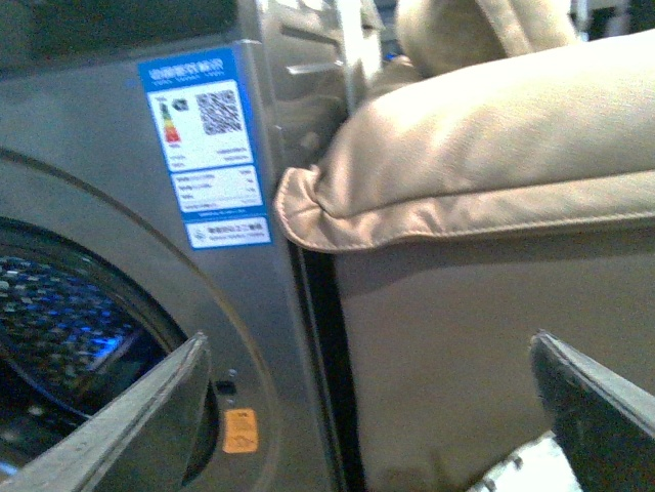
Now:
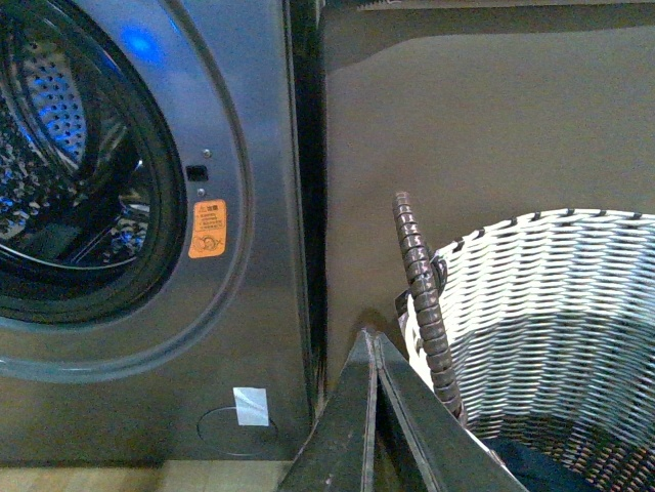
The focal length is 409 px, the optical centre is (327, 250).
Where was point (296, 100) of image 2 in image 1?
[314, 322]
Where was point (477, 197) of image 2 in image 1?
[517, 398]
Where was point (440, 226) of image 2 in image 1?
[479, 423]
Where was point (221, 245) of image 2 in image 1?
[254, 443]
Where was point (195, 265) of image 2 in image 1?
[232, 459]
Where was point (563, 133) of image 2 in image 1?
[609, 341]
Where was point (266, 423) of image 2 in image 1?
out of view
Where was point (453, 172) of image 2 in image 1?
[487, 378]
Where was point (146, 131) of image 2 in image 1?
hidden
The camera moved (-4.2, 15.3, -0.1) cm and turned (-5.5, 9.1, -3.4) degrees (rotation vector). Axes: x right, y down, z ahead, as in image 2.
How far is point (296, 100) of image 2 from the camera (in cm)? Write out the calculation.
Same point in image 1: (314, 322)
Lens distortion: small
With the camera's turn undone = (314, 322) rotated by (5.5, -9.1, 3.4) degrees = (245, 280)
Disparity in y = 280 - 100 = 180 px
Pixels from centre = 280 - 250 = 30 px
Depth = (focal length * move down - pixels from centre * move ahead) / disparity = (409 * 15.3 - 30 * (-0.1)) / 180 = (6257.7 - (-3)) / 180 = 6260.7 / 180 = 34.8 cm
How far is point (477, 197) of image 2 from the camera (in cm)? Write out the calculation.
Same point in image 1: (517, 398)
Lens distortion: small
With the camera's turn undone = (517, 398) rotated by (5.5, -9.1, 3.4) degrees = (432, 356)
Disparity in y = 356 - 197 = 159 px
Pixels from centre = 356 - 250 = 106 px
Depth = (focal length * move down - pixels from centre * move ahead) / disparity = (409 * 15.3 - 106 * (-0.1)) / 159 = (6257.7 - (-10.6)) / 159 = 6268.3 / 159 = 39.4 cm
